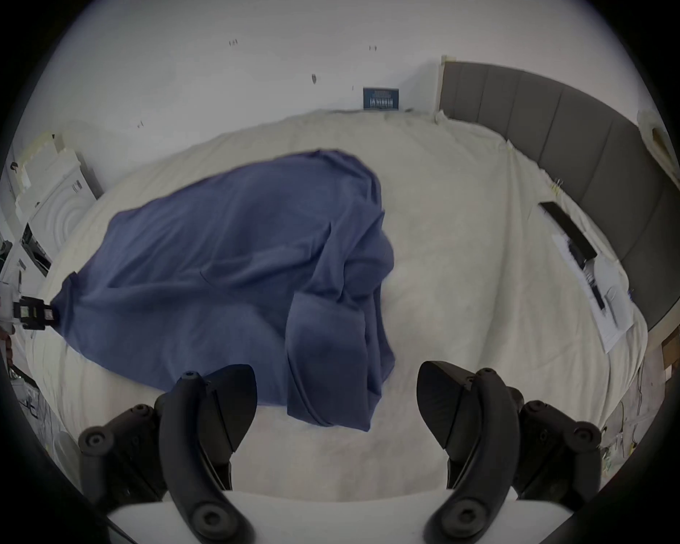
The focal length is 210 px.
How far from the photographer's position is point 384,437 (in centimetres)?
10.5

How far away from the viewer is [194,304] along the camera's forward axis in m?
0.21

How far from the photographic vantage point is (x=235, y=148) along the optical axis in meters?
0.46

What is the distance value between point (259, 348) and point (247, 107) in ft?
3.48

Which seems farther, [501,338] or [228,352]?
[228,352]

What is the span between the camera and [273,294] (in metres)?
0.22

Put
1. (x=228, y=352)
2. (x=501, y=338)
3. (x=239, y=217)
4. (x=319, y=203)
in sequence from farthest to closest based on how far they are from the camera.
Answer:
1. (x=319, y=203)
2. (x=239, y=217)
3. (x=228, y=352)
4. (x=501, y=338)

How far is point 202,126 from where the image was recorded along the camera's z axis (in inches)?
28.00

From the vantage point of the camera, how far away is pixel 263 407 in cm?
14.7

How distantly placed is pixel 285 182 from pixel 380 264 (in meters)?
0.20

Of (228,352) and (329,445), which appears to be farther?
(228,352)

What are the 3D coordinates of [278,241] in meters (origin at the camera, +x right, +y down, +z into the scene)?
(-0.079, -0.040, 0.258)

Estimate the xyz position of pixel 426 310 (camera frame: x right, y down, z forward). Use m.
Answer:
(0.072, 0.032, 0.159)

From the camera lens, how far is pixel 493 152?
36.5 cm

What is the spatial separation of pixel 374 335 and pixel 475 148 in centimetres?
51.8

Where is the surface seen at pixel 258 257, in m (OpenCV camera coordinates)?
(-0.098, -0.017, 0.235)

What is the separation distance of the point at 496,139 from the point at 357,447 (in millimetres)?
725

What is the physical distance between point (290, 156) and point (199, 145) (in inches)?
27.81

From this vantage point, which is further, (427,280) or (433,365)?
(427,280)

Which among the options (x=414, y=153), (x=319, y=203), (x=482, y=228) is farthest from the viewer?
(x=414, y=153)

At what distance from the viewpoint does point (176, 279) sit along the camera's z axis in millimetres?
228

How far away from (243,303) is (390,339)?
0.16 metres

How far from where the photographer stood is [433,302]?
0.16 meters
